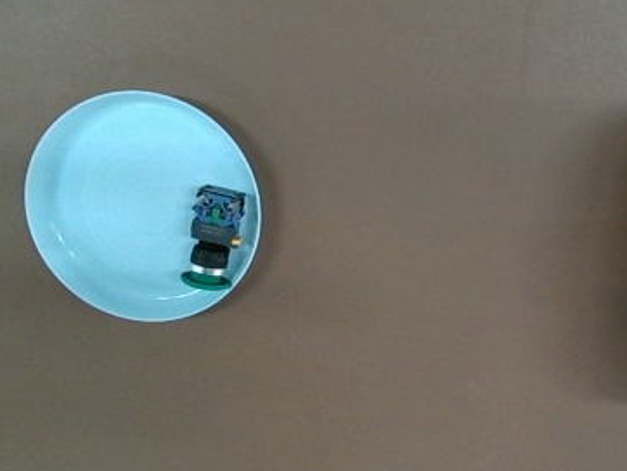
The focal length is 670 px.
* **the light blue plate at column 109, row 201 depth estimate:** 0.563 m
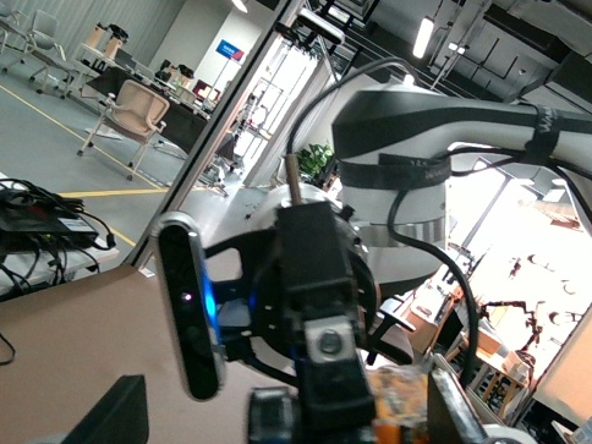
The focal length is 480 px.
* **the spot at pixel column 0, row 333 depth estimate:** 0.765 m
